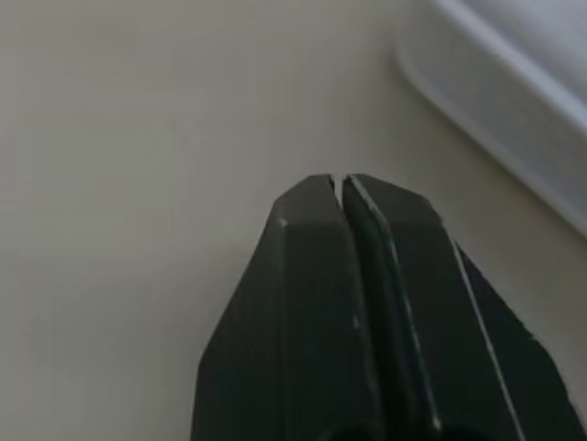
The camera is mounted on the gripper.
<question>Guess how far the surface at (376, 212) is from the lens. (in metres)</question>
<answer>about 0.077m</answer>
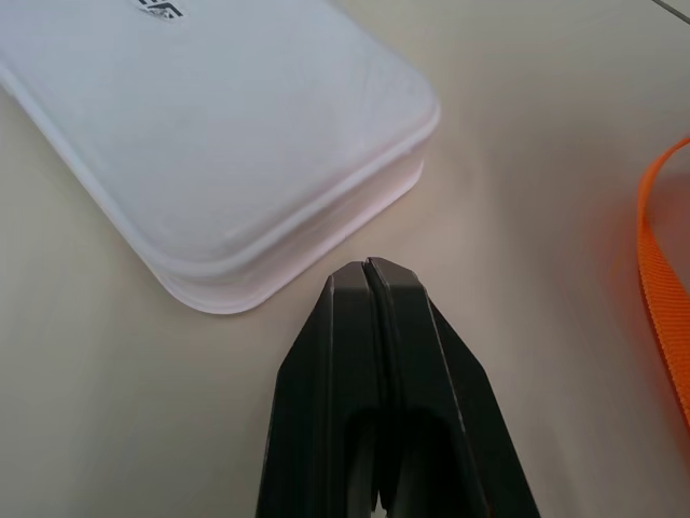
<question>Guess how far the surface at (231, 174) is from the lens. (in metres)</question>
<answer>about 0.088m</answer>
